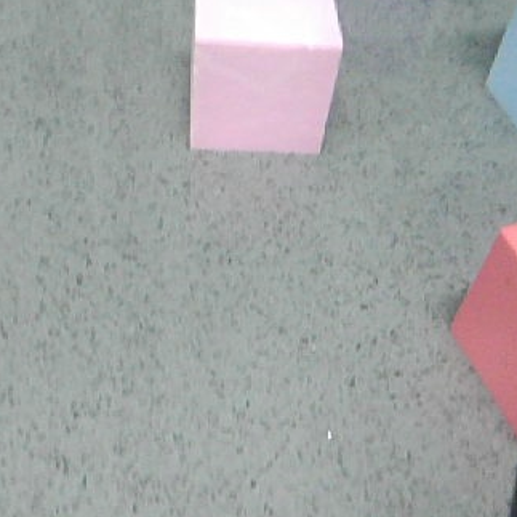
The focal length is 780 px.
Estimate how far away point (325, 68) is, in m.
0.334
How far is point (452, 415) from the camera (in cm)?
29.3
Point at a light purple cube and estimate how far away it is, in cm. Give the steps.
Pixel: (266, 36)
Opposite edges: (192, 62), (337, 68)
Span in the image = √((337 − 192)² + (68 − 62)²) = 145 px
True span ≈ 6.2 cm
Depth = focal length × true span ÷ span in the image = 780 × 6.2 ÷ 145 = 33.4 cm
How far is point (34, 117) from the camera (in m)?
0.377
